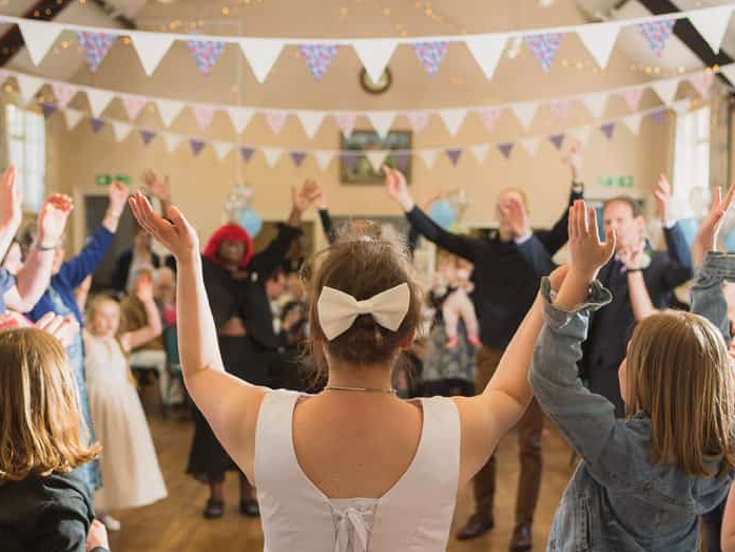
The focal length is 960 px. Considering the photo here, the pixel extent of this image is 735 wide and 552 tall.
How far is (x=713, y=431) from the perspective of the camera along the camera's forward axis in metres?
1.75

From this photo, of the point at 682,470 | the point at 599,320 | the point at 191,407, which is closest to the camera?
the point at 682,470

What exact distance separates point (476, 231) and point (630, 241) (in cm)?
830

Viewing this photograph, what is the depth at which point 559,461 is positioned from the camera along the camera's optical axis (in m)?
6.65

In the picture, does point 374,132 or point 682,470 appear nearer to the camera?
point 682,470

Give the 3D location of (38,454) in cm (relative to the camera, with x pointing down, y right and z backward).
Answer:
(30, -56, -165)

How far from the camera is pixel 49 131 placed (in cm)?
1262

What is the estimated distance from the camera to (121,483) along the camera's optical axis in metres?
4.36

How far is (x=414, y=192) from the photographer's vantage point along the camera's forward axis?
12.4 m

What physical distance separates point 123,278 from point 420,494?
7.69m

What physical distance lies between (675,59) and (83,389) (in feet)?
30.9

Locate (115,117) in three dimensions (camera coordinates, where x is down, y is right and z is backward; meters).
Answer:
(-2.02, -3.21, -12.34)

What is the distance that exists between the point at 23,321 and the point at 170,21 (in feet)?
36.0

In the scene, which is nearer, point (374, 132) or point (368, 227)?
point (368, 227)

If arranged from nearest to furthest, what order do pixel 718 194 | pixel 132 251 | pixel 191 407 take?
pixel 718 194
pixel 191 407
pixel 132 251

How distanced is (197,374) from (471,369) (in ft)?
17.0

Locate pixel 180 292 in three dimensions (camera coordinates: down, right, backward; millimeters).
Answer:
(28, -306, -1582)

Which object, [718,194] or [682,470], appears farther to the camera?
[718,194]

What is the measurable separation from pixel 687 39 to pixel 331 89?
4.58 meters

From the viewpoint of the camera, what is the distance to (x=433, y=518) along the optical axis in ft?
4.58

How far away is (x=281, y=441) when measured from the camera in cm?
138

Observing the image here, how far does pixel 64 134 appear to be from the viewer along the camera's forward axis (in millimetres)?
12756

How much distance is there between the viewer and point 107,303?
4.66 metres
